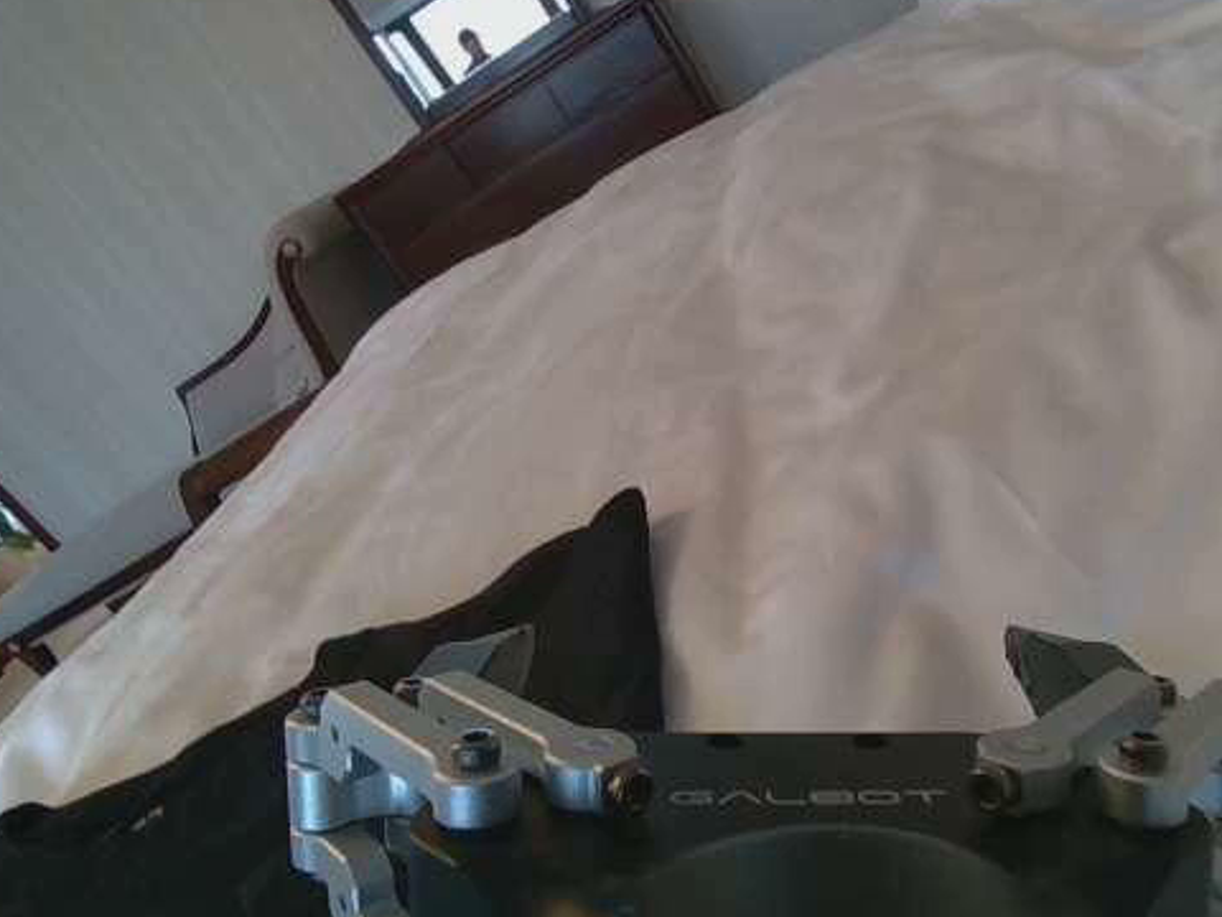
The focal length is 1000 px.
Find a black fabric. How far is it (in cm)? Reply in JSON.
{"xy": [138, 900], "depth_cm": 37.0}
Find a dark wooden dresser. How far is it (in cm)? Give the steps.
Pixel: (614, 90)
Edges: (371, 240), (681, 49)
Apparent span = sqrt((681 - 371)**2 + (240 - 49)**2) = 364 px
Real span ~ 113.3 cm
Distance = focal length * real span / apparent span = 1000 * 113.3 / 364 = 311.3 cm
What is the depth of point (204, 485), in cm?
181.8
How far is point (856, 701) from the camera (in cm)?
26.3
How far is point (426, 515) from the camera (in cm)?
57.9
